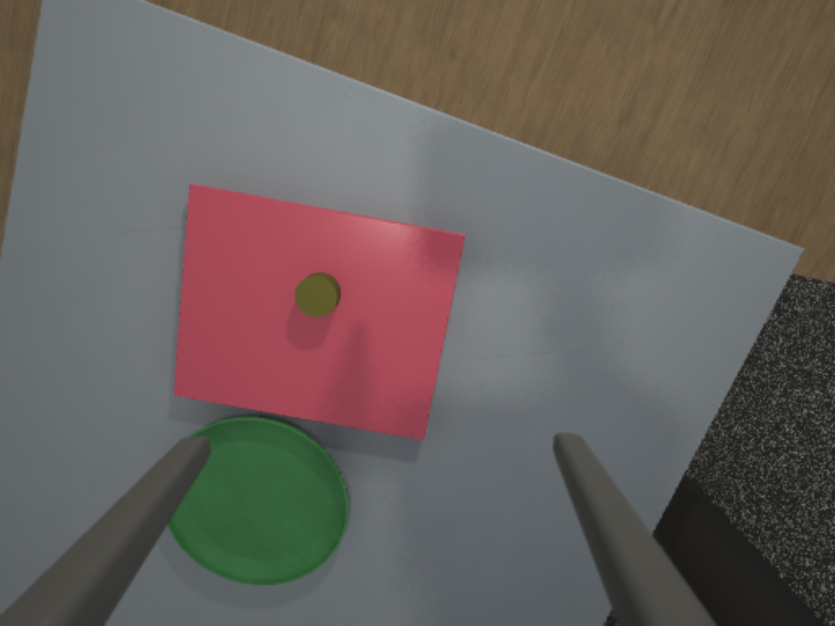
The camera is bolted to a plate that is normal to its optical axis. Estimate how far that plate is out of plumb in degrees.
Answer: Approx. 77 degrees.
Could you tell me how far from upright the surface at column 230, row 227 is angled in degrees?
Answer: Approx. 90 degrees.
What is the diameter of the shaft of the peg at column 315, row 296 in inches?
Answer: Approx. 1.1 inches.
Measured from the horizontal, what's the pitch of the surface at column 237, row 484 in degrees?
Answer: Approx. 0 degrees.
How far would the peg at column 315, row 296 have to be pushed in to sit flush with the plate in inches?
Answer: Approx. 0.6 inches.
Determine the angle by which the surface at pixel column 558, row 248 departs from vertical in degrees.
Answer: Approx. 90 degrees.
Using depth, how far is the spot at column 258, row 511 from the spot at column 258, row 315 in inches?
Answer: Approx. 6.2 inches.
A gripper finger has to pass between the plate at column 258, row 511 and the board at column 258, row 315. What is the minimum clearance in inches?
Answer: Approx. 0.2 inches.
